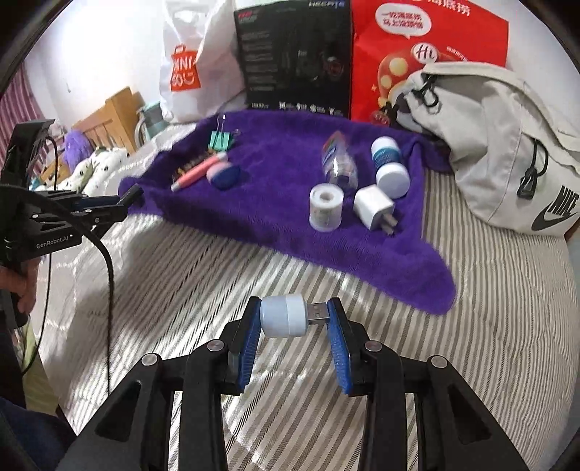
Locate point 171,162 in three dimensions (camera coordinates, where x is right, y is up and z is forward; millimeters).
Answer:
(-178, 122, 271)

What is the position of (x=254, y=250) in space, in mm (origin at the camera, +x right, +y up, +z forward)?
(-36, -4, 200)

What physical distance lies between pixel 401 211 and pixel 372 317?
0.109 m

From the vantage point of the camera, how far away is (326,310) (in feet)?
0.364

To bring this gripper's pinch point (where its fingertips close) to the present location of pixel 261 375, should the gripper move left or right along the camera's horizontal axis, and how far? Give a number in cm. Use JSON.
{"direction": "left", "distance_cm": 2.4}

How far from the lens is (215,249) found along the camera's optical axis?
20.5cm

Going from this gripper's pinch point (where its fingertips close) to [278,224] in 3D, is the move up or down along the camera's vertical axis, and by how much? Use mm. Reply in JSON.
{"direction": "up", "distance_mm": 53}

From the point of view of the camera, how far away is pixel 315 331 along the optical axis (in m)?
0.155

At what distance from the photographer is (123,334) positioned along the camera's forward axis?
6.17 inches

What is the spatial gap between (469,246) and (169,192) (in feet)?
1.068

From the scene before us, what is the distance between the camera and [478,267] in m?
0.166

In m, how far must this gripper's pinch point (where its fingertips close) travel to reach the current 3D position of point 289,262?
0.065

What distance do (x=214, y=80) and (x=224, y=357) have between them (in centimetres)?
45.3

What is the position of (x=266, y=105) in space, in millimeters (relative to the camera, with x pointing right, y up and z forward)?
(-55, 280, 376)

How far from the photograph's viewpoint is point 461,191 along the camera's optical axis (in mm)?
213

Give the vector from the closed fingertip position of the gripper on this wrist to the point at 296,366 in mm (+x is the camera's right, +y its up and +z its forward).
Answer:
(1, -48, 11)

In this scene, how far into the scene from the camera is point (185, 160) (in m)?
0.289

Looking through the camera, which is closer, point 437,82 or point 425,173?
point 437,82

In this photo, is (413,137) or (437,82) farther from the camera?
(413,137)

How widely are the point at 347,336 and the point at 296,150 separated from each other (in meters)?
0.261

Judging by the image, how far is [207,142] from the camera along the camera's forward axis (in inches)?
12.39

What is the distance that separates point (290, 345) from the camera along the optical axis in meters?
0.150

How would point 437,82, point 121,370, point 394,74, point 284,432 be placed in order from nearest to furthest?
1. point 284,432
2. point 121,370
3. point 437,82
4. point 394,74

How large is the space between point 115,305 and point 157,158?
0.681 feet

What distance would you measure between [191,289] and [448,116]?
12.29 inches

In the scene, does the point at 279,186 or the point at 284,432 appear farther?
the point at 279,186

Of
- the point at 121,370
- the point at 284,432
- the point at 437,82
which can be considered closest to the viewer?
the point at 284,432
